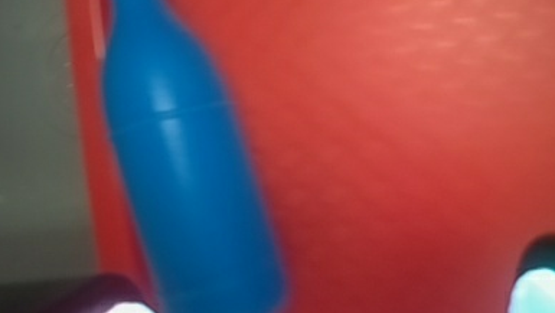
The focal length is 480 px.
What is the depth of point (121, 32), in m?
0.119
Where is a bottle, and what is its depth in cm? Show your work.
Location: (179, 166)
Edge pixels: (113, 144), (231, 107)
Size in the image = √((231 − 113)² + (144 − 107)²) = 124 px
Real size ≈ 3.1 cm
Depth = focal length × real size / size in the image = 480 × 3.1 / 124 = 12.0 cm
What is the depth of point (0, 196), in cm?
15.3
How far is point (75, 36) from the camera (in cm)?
13.1
